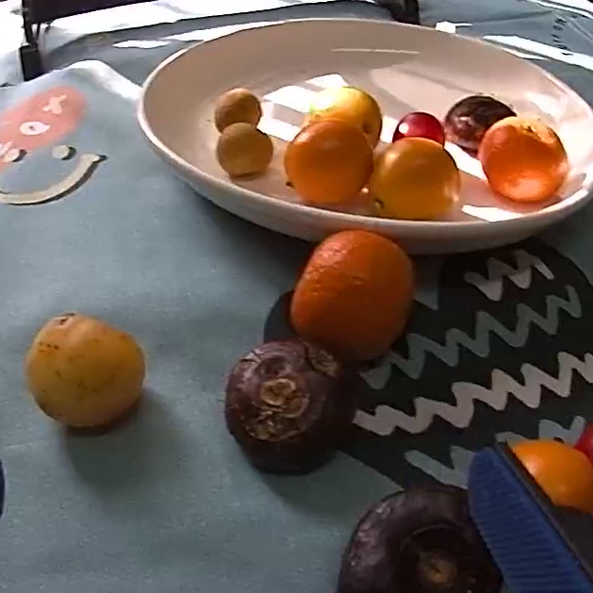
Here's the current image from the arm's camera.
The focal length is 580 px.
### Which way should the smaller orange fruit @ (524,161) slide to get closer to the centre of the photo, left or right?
left

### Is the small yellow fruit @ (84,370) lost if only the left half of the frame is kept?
no

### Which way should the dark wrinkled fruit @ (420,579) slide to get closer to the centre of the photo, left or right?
left

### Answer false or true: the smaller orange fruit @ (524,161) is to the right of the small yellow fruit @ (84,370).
true

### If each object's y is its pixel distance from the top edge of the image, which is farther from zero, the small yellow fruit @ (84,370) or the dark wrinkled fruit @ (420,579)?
the dark wrinkled fruit

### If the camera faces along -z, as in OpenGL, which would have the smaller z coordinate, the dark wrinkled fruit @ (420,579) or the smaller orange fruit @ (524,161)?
the smaller orange fruit

